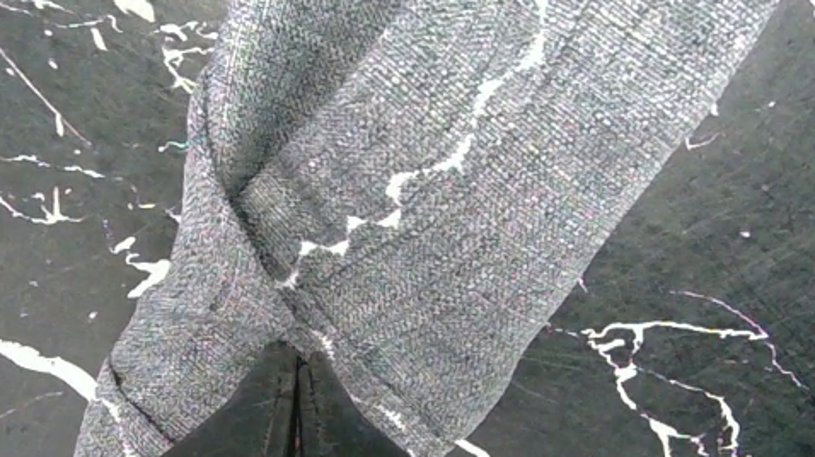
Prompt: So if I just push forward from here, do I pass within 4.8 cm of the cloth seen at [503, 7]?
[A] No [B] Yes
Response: [A] No

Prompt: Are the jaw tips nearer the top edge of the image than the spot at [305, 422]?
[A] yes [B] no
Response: [A] yes

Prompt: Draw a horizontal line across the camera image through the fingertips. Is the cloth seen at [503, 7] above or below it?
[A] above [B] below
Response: [A] above

